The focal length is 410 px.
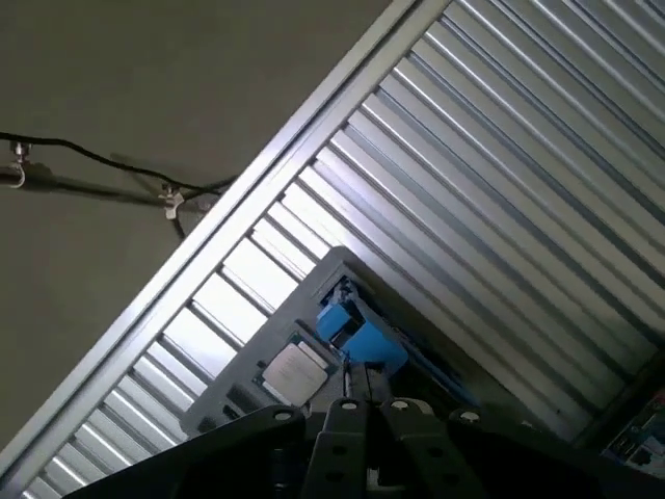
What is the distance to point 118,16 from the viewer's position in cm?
110.5

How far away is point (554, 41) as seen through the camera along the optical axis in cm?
33.6

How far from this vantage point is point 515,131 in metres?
0.338

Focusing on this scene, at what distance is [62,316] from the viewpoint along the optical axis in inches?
44.73

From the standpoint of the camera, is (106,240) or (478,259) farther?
(106,240)

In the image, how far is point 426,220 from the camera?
0.341m

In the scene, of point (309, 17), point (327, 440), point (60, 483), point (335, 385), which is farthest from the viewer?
point (309, 17)

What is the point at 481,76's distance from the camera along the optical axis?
33.8 cm

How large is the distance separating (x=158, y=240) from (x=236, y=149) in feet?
1.077

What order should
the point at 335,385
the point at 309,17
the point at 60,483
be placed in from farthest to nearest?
the point at 309,17 → the point at 60,483 → the point at 335,385

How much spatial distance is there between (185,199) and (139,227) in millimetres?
190

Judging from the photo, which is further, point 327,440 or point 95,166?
point 95,166

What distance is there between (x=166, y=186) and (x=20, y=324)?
1.906ft

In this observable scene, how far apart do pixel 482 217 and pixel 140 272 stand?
1023 millimetres

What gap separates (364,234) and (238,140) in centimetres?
85.8

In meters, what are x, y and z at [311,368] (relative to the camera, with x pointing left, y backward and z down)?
(0.016, -0.323, 0.089)

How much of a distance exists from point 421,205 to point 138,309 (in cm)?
25.1

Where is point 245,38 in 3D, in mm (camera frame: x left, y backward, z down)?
(231, -1096, -580)

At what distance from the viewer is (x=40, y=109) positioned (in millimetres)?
1117

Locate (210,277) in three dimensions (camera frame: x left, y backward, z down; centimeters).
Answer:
(10.1, -34.4, 1.8)

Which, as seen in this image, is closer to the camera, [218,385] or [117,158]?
[218,385]

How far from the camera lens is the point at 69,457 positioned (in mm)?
351

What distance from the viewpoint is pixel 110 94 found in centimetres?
111.1
